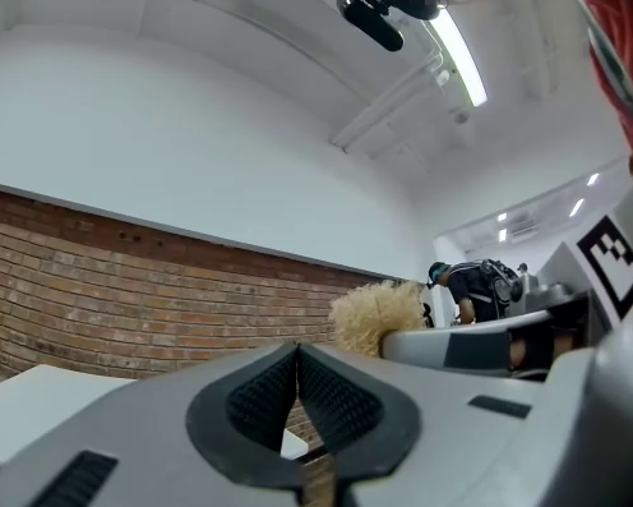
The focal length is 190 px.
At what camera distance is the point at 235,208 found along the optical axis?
3.347 feet

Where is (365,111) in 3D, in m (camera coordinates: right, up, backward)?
(0.550, 1.484, -1.749)

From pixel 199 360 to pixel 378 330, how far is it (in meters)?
1.03

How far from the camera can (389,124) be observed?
87.12 inches

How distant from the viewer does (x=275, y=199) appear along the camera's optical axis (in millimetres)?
1234

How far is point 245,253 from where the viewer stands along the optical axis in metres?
1.13

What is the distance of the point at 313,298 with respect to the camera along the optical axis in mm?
1399

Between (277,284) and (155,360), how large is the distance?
32.09 inches

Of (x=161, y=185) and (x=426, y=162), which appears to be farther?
(x=426, y=162)

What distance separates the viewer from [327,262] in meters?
1.42

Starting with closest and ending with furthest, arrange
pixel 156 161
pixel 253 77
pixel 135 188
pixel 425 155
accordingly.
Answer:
pixel 135 188 → pixel 156 161 → pixel 253 77 → pixel 425 155

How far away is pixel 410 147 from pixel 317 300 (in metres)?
2.73

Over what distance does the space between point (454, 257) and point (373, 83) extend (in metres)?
3.08

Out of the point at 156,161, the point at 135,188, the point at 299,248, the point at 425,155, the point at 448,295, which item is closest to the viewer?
the point at 135,188

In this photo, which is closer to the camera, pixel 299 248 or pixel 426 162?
pixel 299 248

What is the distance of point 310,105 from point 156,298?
2.36m

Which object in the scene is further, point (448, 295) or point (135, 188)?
point (448, 295)

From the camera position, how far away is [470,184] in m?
2.55

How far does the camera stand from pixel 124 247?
2.225ft

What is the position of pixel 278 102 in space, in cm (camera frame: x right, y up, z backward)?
(-34.6, 152.2, -161.4)

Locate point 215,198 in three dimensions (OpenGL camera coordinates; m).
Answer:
(-0.554, 0.304, -0.949)

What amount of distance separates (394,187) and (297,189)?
7.080 feet

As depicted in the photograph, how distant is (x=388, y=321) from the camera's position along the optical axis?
0.12 m
